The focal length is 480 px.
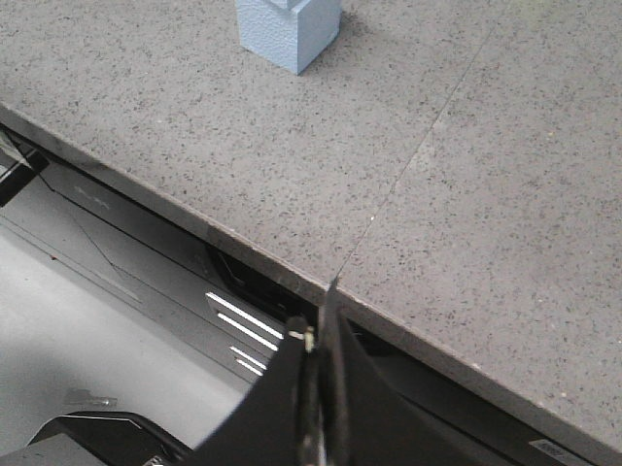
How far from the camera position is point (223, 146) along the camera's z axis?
354 mm

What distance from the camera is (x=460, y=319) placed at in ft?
0.962

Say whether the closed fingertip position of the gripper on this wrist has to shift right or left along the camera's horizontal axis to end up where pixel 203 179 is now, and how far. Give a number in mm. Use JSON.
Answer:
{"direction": "left", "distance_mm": 77}

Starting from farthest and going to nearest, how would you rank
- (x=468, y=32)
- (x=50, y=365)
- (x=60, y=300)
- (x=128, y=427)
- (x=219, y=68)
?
(x=60, y=300)
(x=50, y=365)
(x=128, y=427)
(x=468, y=32)
(x=219, y=68)

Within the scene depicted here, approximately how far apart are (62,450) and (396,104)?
89.9 centimetres

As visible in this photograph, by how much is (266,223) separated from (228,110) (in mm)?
106

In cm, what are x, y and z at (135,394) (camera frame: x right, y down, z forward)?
(-40.4, 40.5, 113.0)

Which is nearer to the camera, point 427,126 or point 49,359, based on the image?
point 427,126

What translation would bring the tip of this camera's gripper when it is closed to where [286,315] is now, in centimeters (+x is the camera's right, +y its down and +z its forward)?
(-2.4, 5.8, 34.4)

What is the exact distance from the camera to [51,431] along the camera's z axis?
1.046 m

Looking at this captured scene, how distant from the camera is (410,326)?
290 mm

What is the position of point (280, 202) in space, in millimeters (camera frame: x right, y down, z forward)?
(-19, -13, 331)

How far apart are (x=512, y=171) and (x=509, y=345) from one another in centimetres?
13.0

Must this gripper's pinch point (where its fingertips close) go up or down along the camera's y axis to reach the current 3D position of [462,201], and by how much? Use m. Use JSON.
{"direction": "up", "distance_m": 0.046}

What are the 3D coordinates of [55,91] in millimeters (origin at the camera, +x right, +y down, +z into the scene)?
(-195, -101, 375)

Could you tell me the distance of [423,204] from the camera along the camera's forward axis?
1.094ft

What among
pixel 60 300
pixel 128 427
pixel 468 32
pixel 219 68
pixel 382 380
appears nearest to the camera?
pixel 382 380

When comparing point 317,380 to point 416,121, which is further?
point 416,121

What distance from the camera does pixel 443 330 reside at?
290mm

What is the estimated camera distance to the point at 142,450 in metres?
1.010

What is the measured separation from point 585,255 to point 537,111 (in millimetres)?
126

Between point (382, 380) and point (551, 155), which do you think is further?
point (551, 155)

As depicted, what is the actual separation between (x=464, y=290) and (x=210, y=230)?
0.172 meters

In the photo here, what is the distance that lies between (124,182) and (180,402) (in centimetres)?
91.0

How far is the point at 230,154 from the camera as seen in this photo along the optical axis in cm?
35.0

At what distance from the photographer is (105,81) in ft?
1.251

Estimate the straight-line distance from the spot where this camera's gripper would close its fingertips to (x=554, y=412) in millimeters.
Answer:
216
